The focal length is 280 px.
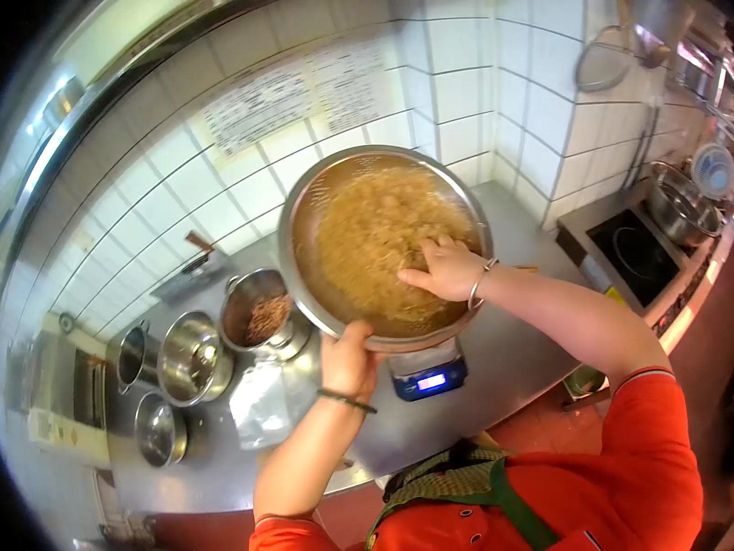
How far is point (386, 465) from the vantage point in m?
0.502

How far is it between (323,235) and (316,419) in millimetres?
247

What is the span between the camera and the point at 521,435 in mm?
1091

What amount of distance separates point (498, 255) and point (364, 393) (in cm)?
68.2

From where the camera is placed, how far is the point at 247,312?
713 millimetres

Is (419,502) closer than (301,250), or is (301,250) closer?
(419,502)

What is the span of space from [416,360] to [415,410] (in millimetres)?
108

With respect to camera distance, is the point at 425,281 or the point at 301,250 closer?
the point at 425,281

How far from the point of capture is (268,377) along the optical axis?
0.614 metres

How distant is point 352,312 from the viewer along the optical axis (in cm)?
38.3

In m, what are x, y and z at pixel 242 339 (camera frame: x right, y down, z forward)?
(-0.334, 0.164, 0.685)

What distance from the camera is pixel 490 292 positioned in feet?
0.904

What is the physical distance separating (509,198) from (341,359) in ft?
2.508

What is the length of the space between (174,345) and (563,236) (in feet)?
4.203

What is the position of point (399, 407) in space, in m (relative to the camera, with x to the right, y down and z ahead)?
(0.062, 0.271, 0.534)

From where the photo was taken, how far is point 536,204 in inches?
27.16

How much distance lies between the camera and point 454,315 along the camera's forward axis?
0.341 m

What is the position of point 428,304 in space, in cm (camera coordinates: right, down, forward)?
(8.3, 3.9, 37.4)

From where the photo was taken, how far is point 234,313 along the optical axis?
666mm

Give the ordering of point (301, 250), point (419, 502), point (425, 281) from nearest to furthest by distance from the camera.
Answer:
point (419, 502)
point (425, 281)
point (301, 250)

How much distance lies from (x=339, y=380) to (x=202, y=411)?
633 mm

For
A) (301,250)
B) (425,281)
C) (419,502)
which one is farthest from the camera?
(301,250)
